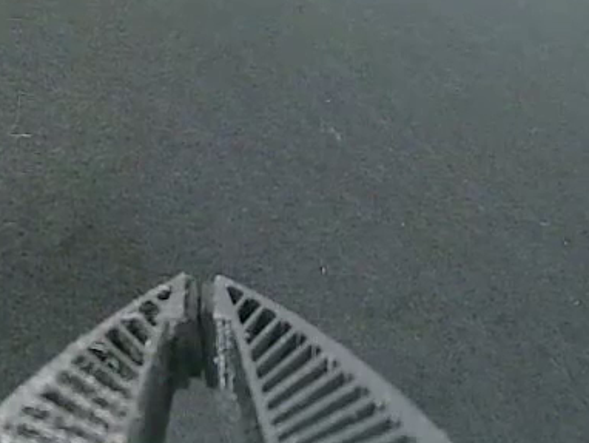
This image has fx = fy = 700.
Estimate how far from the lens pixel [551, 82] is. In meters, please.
approximately 0.367 m
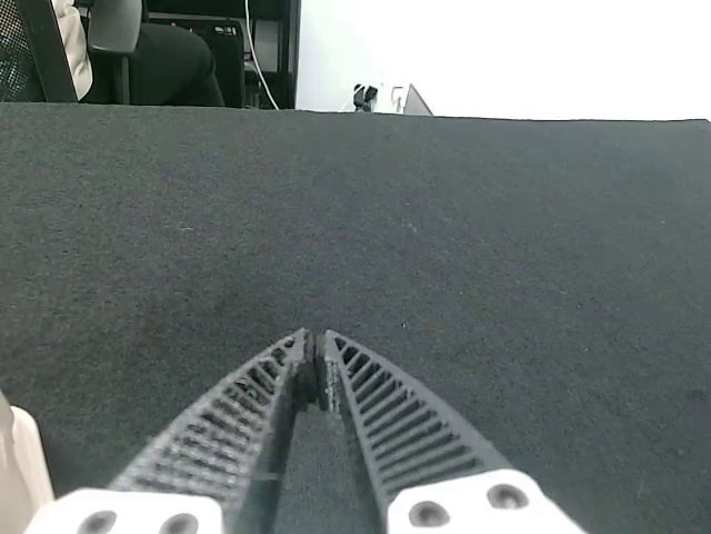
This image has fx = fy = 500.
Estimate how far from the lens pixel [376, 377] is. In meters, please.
approximately 0.115 m
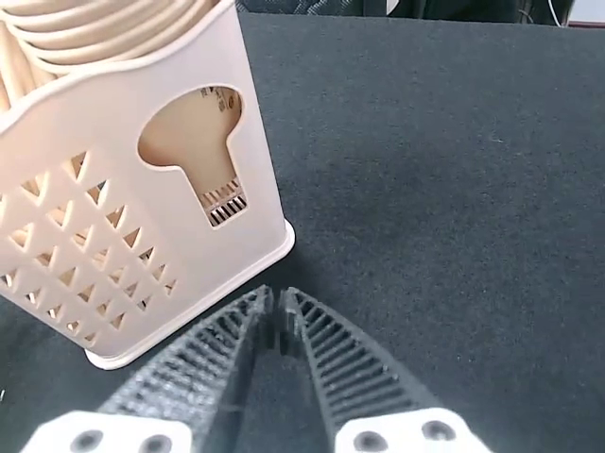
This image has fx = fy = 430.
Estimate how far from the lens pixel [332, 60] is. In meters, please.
approximately 0.365 m
